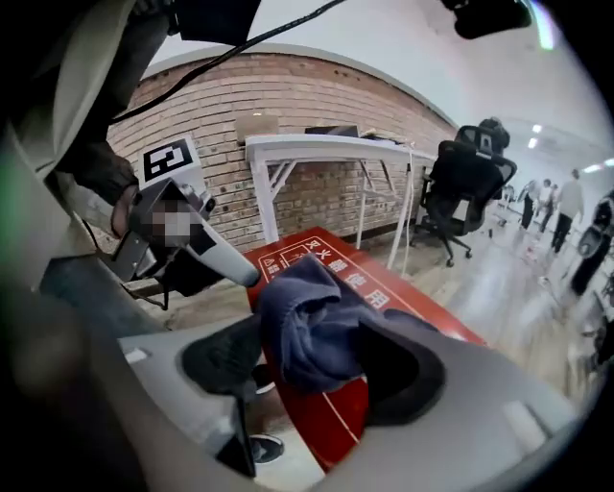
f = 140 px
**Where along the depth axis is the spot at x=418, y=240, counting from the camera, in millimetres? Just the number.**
1298

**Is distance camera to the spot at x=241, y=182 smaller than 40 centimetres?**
Nope

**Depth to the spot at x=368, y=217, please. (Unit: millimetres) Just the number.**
1313

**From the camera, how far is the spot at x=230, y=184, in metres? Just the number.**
0.774

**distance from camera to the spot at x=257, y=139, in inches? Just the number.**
10.0

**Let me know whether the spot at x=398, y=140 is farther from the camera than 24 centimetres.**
Yep

